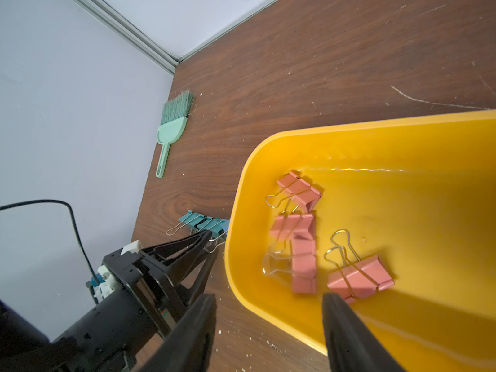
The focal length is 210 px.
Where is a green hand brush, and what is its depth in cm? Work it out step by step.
Position in the image: (177, 107)
Endpoints: (156, 176), (181, 92)
Apparent size = sqrt((181 - 156)**2 + (176 - 92)**2) = 88 px
Actual size ~ 21.1 cm
Depth = focal length * actual size / apparent size = 210 * 21.1 / 88 = 50.4 cm
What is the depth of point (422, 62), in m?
0.225
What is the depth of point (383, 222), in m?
0.203
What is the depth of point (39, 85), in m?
0.429
